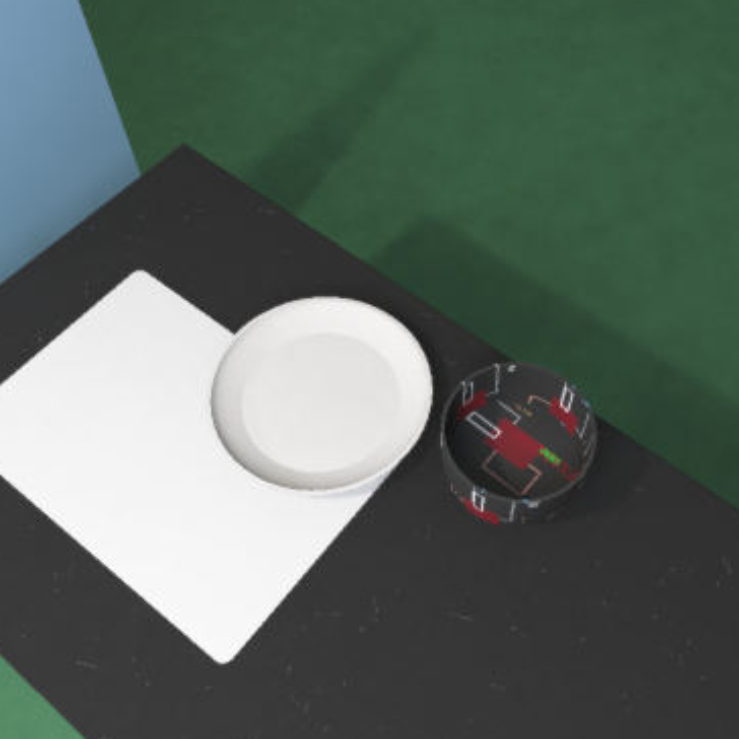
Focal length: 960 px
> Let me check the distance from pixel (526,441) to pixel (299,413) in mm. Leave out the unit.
225
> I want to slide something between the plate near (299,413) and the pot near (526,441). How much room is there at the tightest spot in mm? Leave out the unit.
20
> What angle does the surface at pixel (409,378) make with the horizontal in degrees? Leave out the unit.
28
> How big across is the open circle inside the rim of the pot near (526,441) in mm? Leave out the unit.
135
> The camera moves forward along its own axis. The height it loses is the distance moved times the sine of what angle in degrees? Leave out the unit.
60
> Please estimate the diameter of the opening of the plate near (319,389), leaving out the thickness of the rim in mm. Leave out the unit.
211
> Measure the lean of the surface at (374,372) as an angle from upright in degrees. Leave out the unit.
90
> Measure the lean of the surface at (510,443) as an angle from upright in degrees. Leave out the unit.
90
